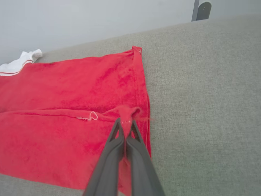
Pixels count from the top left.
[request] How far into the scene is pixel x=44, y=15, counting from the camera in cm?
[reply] About 44.0cm.
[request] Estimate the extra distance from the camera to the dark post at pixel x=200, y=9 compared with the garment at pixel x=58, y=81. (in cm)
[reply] About 19.7cm.
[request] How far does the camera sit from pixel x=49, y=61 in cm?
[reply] About 32.7cm.
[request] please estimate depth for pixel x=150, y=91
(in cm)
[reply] About 21.4cm.
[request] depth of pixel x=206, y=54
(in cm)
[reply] About 23.3cm.
